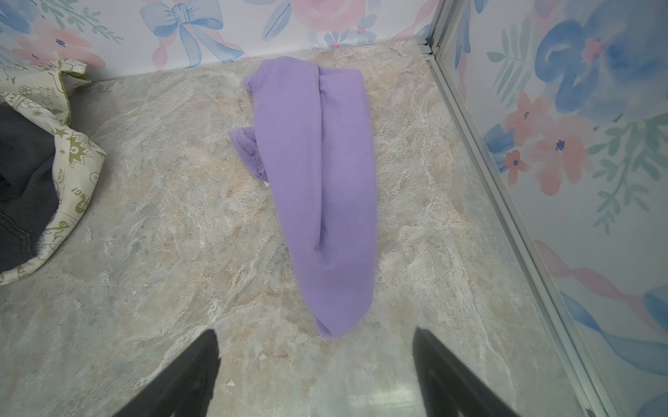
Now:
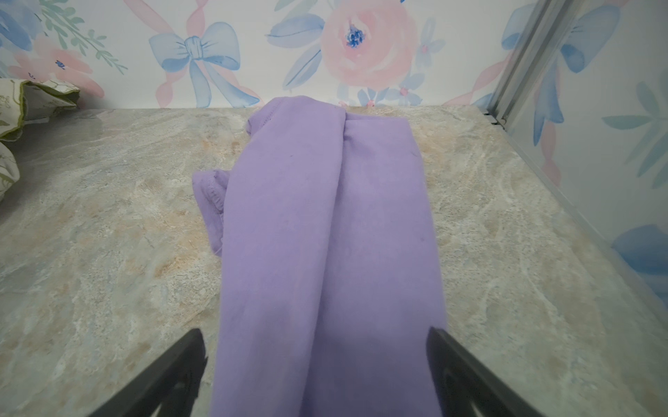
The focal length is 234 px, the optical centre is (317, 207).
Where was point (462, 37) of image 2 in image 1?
out of view
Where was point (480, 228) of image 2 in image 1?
[404, 141]
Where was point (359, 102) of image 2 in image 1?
[326, 44]
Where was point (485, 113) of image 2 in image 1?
[424, 43]
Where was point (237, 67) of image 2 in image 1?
[221, 26]
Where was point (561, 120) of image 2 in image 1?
[469, 51]
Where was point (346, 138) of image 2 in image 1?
[321, 91]
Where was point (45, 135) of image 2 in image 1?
[81, 113]
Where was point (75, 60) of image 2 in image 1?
[74, 37]
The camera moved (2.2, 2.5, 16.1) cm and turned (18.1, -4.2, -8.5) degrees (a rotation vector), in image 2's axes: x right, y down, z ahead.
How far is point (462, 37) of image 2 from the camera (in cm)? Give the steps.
Same point in image 1: out of view, so can't triangulate
Depth by eye ≈ 34.7 cm
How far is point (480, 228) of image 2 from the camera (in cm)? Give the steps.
Same point in image 1: (404, 141)
Lens distortion: small
With the camera's turn undone = (404, 141) rotated by (-18.1, 4.2, 8.5) degrees = (425, 230)
Parallax in x = 425 - 480 = -55 px
Pixels from centre = 425 - 317 = 108 px
Depth = (focal length · move right - pixels from centre · move ahead) / parallax = (234 · 2.2 - 108 · 16.1) / (-55) = (514.8 - 1738.8) / (-55) = -1224 / (-55) = 22.3 cm
